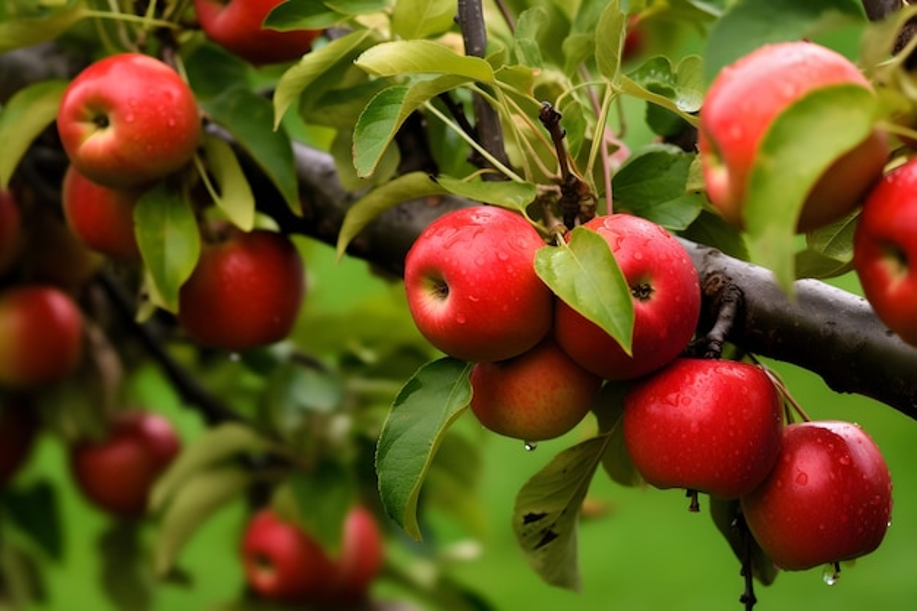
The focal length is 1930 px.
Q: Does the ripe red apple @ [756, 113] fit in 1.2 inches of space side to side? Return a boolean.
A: false
